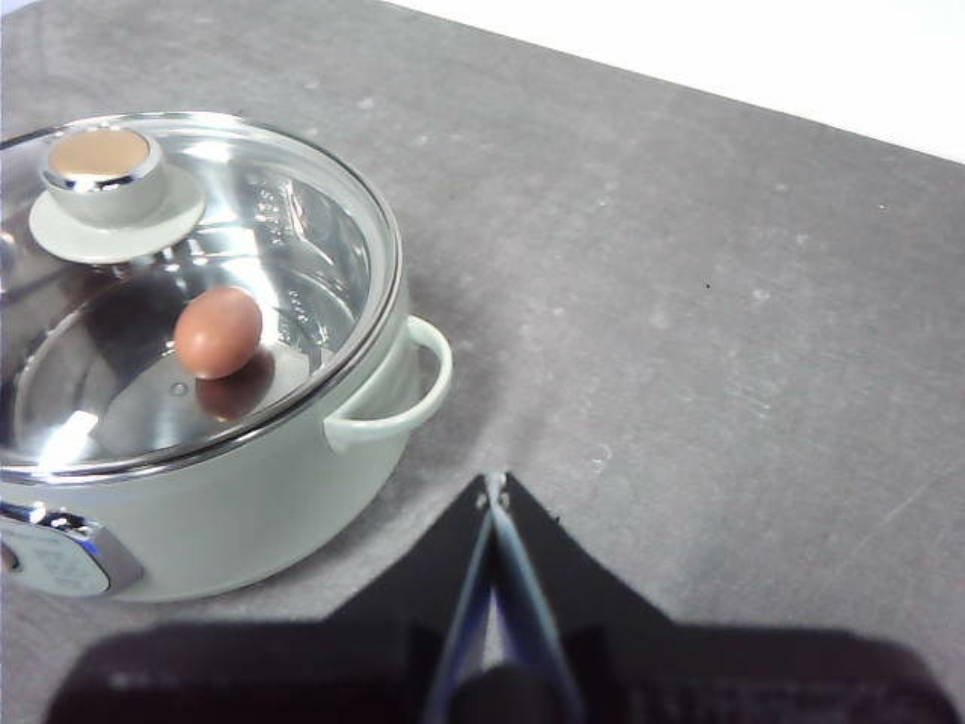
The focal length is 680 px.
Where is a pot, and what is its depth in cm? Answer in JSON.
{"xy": [228, 515], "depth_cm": 29.0}
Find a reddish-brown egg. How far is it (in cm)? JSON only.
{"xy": [219, 334], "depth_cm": 36.5}
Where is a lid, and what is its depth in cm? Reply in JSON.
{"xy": [198, 288], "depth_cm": 41.1}
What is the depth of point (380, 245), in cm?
34.4
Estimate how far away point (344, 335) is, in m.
0.41
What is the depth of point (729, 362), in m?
0.48
